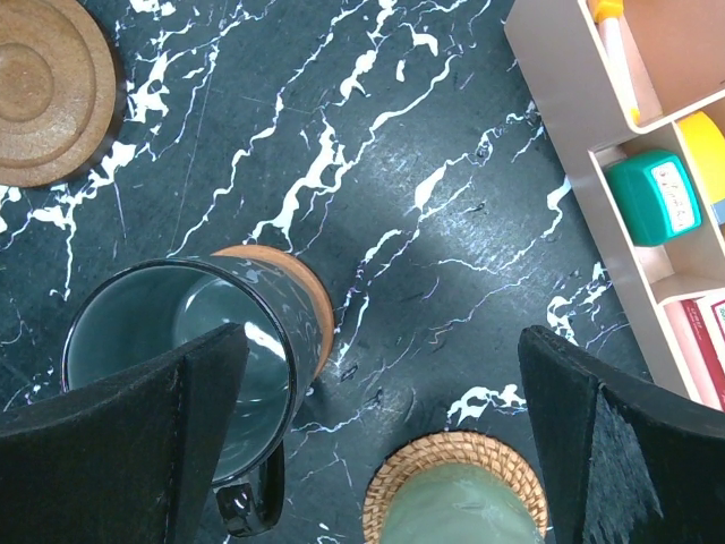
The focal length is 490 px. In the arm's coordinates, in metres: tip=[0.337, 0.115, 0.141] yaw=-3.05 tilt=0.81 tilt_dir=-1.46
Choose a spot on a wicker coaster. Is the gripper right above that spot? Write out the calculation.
Wicker coaster: pixel (445, 448)
Going straight down, the gripper lands at: (392, 295)
Offset right in the picture ≈ 0.029 m
Offset up in the picture ≈ -0.088 m
Picture right, in the arm's axes = (cos(yaw), sin(yaw)) = (cos(-3.05), sin(-3.05)) = (-0.996, -0.091)
Picture up, in the arm's axes = (-sin(yaw), cos(yaw)) = (0.091, -0.996)
Move = offset right × picture right + offset up × picture up = 0.029 × (-0.996, -0.091) + (-0.088) × (0.091, -0.996) = (-0.037, 0.085) m
Target = tip + move = (0.337, 0.115) + (-0.037, 0.085) = (0.300, 0.200) m
Length of the move = √((-0.037)² + 0.085²) = 0.093 m
Lined up (within 0.02 m)? 0.093 ≥ 0.02, so no
